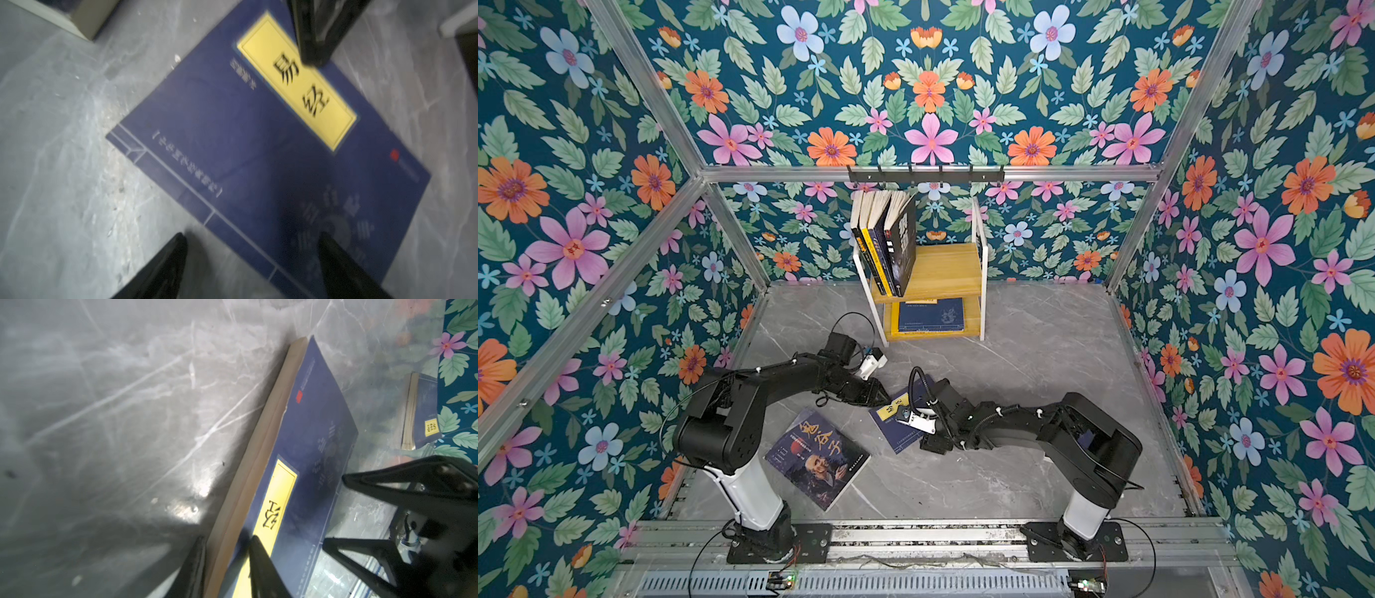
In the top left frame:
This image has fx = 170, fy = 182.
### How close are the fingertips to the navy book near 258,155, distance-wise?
About 4.7 centimetres.

